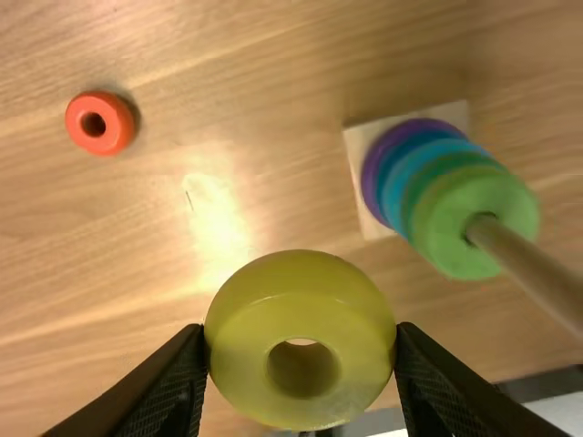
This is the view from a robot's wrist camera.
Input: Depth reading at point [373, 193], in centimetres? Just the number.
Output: 22
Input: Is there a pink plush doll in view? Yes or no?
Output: No
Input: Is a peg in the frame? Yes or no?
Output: Yes
